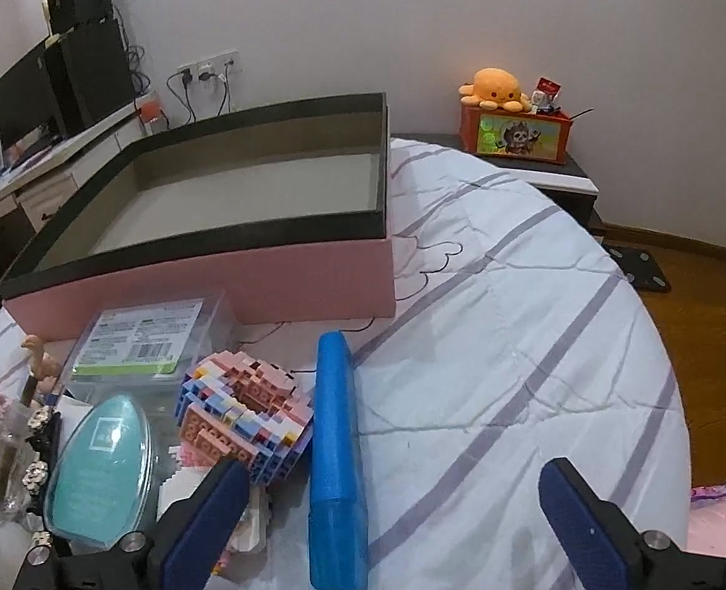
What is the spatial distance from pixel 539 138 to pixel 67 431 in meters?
1.22

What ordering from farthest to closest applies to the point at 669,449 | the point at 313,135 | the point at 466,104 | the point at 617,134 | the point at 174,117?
the point at 174,117
the point at 617,134
the point at 466,104
the point at 313,135
the point at 669,449

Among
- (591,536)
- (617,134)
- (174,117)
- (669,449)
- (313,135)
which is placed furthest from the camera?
(174,117)

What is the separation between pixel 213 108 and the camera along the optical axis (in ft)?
3.97

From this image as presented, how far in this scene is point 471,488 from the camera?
121 millimetres

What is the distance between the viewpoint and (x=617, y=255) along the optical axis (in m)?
1.30

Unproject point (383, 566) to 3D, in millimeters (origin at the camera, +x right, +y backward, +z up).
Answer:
(5, -104, -89)

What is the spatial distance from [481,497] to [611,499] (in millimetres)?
53

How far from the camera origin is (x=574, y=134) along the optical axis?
1158 millimetres

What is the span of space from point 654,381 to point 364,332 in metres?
0.15

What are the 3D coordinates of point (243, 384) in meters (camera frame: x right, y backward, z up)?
(-0.043, -0.130, -0.031)

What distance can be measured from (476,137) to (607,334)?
3.349 ft

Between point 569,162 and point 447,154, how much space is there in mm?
976

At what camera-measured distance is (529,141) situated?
1.01 meters

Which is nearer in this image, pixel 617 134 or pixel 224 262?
pixel 224 262

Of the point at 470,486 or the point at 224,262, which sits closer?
the point at 470,486

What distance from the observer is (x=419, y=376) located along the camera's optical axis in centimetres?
16.1

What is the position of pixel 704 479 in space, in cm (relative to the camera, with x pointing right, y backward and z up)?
(92.4, -62.9, -45.2)

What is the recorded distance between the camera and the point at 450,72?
3.582ft

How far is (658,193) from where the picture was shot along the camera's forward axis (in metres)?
1.22

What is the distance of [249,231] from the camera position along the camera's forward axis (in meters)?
0.16

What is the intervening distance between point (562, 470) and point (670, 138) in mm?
1647

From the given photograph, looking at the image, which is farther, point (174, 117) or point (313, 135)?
point (174, 117)
